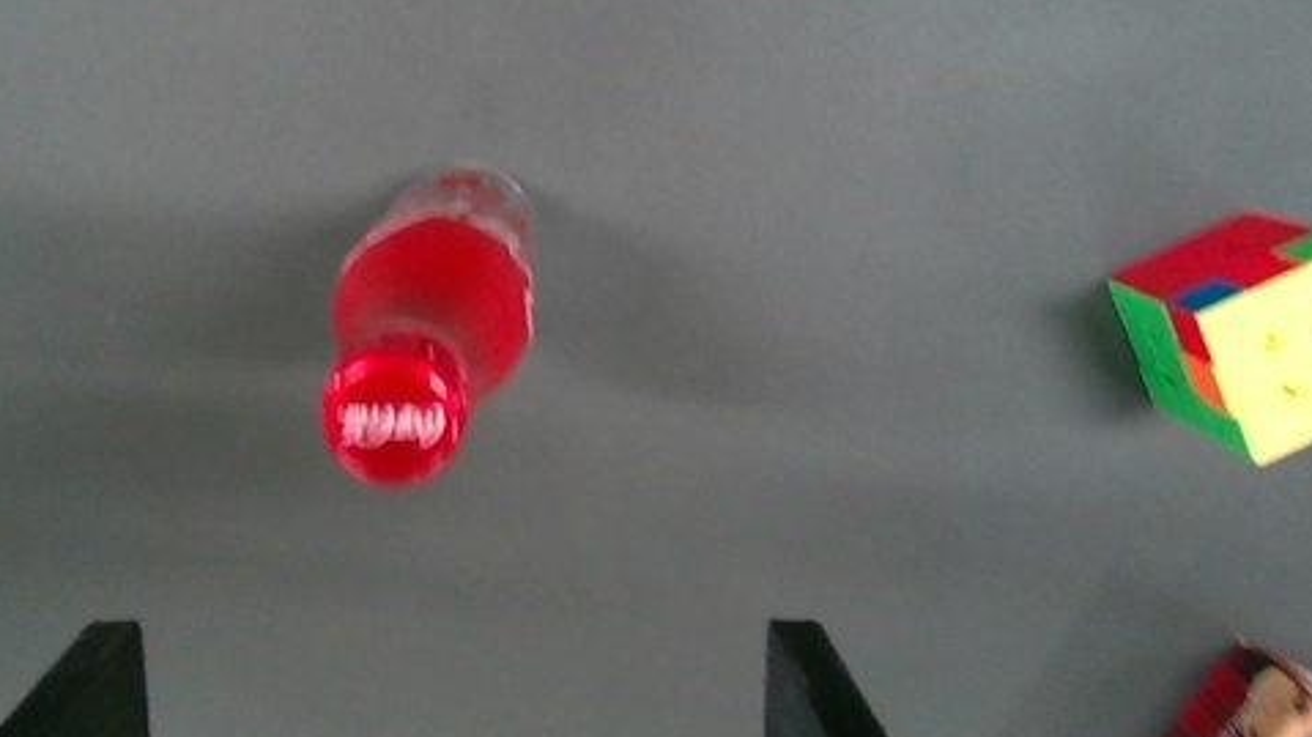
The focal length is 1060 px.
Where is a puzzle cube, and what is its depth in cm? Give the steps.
Pixel: (1247, 338)
Opposite edges: (1219, 222), (1311, 445)
Apparent size = √((1311 − 1219)² + (445 − 222)²) = 241 px
True size ≈ 8.3 cm
Distance = focal length × true size / apparent size = 1060 × 8.3 / 241 = 36.5 cm
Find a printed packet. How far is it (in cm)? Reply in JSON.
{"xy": [1258, 732], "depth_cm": 39.2}
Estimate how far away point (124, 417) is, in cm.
39.8
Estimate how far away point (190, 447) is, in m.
0.40
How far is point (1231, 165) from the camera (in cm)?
37.6
